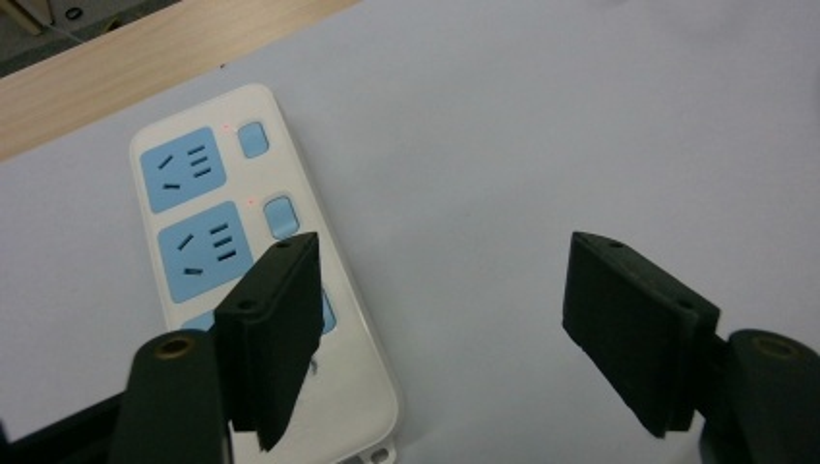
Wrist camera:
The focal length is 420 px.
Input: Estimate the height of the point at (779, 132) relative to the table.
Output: 0.0 cm
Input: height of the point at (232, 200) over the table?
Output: 2.9 cm
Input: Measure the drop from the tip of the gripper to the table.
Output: 7.1 cm
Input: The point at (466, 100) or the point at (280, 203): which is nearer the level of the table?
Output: the point at (466, 100)
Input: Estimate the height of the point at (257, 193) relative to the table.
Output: 2.9 cm
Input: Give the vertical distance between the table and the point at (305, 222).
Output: 2.9 cm
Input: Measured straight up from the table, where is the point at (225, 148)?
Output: 2.9 cm
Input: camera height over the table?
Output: 17.9 cm
